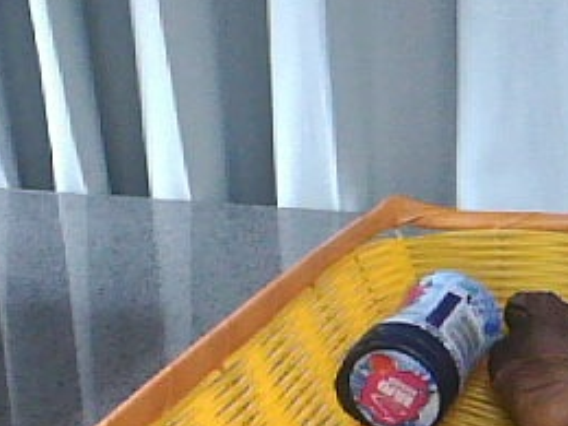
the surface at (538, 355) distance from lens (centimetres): 47.5
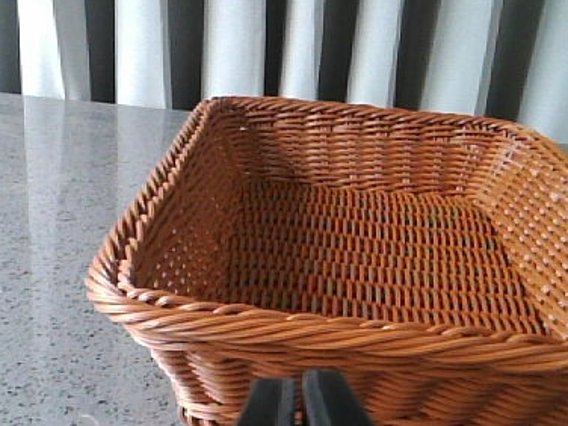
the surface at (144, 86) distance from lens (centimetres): 78.6
